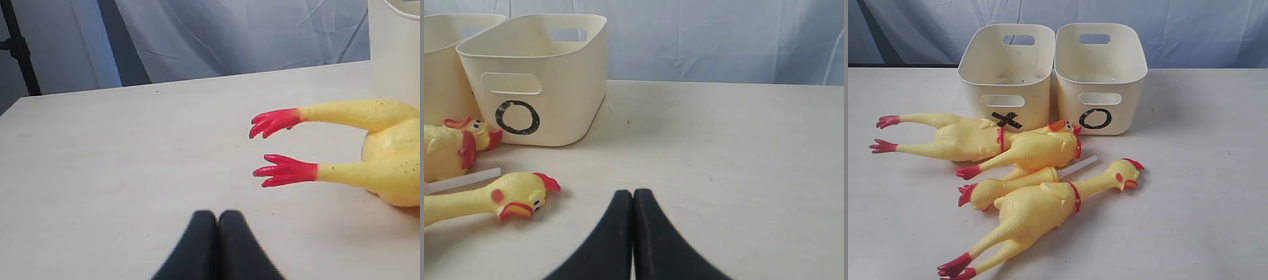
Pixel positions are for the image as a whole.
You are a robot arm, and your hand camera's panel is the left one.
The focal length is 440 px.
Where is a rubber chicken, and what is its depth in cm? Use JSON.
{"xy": [413, 163], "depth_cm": 33.5}
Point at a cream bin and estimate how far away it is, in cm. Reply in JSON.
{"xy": [417, 44], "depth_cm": 39.1}
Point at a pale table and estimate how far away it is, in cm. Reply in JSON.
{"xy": [108, 189], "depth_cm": 48.0}
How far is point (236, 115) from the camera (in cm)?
58.3
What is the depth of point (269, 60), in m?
0.879
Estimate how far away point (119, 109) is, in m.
0.655
